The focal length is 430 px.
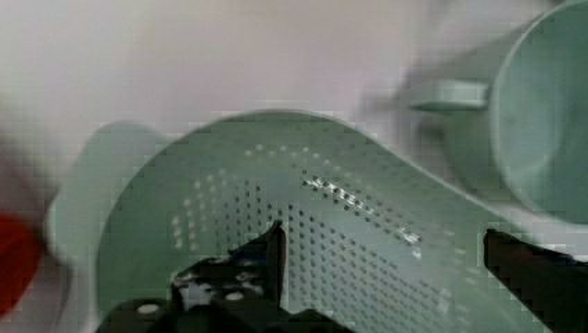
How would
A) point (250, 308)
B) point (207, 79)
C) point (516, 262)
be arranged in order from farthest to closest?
point (207, 79) > point (516, 262) > point (250, 308)

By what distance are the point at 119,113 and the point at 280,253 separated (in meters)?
0.205

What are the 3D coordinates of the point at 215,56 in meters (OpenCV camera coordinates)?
(-0.059, -0.074, 0.300)

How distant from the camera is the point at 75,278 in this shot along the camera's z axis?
295 mm

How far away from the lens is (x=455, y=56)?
0.306m

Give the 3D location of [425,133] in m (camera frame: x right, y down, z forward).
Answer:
(0.090, -0.020, 0.309)

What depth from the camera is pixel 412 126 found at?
1.011 feet

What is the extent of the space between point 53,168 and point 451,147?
0.925 ft

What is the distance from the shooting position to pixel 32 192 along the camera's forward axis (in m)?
0.303

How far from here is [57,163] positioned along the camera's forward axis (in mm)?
303

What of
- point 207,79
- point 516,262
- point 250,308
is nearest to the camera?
point 250,308

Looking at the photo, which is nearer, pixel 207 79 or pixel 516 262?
pixel 516 262

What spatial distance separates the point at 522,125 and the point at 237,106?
218 millimetres

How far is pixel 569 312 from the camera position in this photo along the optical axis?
0.120 metres

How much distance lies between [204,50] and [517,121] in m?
0.241

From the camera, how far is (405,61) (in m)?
0.304

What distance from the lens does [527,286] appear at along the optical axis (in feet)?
0.468

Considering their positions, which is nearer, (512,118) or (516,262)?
(516,262)

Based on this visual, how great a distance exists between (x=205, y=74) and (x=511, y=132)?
234 mm

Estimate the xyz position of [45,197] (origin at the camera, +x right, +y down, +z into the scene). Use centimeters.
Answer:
(-18.1, 2.5, 30.4)

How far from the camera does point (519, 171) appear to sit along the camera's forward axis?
33.2cm

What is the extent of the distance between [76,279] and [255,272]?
234mm
